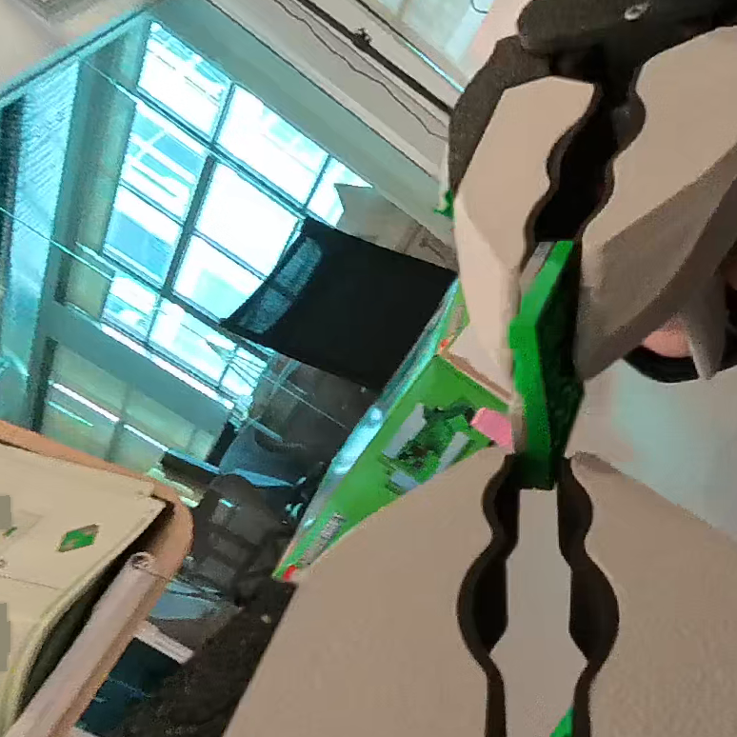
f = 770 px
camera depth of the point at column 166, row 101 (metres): 5.6
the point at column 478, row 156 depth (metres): 0.2
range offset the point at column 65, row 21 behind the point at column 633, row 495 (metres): 4.0
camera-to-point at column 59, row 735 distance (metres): 0.5
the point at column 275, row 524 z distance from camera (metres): 3.9
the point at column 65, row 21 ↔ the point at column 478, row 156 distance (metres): 4.4
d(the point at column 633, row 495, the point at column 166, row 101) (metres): 5.8
